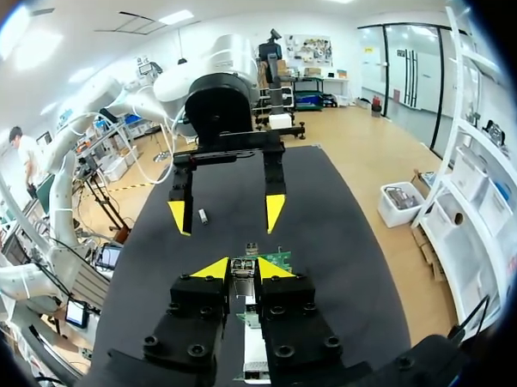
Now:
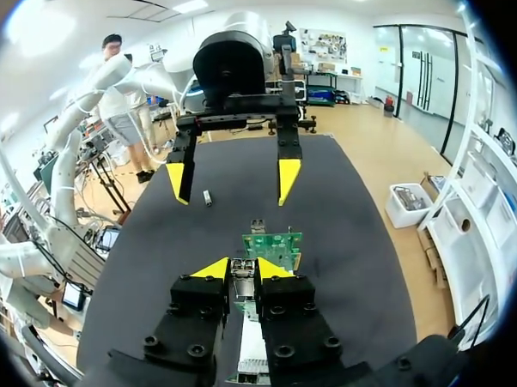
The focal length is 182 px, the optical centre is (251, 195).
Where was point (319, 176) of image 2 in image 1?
[307, 188]
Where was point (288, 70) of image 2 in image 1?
[275, 79]
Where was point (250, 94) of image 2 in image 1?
[238, 132]
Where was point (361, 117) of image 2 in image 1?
[349, 119]
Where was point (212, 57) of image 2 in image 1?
[202, 103]
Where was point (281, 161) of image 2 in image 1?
[267, 197]
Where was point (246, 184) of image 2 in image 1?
[238, 201]
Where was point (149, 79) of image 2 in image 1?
[140, 103]
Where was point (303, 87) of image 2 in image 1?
[290, 94]
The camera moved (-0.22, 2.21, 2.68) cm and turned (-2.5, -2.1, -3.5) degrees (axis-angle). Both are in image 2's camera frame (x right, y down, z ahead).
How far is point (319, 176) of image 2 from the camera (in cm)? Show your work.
Match in image 1: (307, 188)
Lens distortion: small
Corrected for the turn = (307, 188) rotated by (2.5, 2.1, 3.5) degrees = (315, 184)
Parallax in y = 184 - 176 = 8 px, too small to triangulate
Depth ~ 47.5 cm
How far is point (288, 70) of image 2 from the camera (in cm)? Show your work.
Match in image 1: (275, 79)
Lens distortion: too large to triangulate
Depth ~ 192.6 cm
